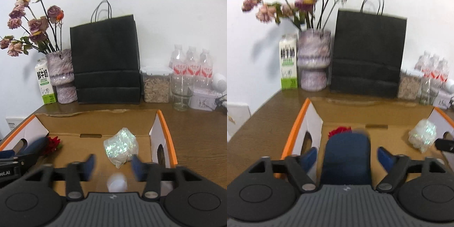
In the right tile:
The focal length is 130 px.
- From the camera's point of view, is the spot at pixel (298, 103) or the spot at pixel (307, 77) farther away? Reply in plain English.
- Of the spot at pixel (307, 77) and the spot at pixel (298, 103), the one farther from the camera is the spot at pixel (307, 77).
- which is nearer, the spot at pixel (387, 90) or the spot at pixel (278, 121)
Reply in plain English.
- Measured from the camera, the closer of the spot at pixel (387, 90) and the spot at pixel (278, 121) is the spot at pixel (278, 121).
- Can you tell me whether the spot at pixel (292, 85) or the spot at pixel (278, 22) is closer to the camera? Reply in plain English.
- Between the spot at pixel (278, 22) and the spot at pixel (292, 85), the nearer to the camera turns out to be the spot at pixel (278, 22).
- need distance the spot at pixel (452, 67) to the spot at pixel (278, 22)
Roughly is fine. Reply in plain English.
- distance from the spot at pixel (452, 67) to the spot at pixel (278, 22) is roughly 84 cm
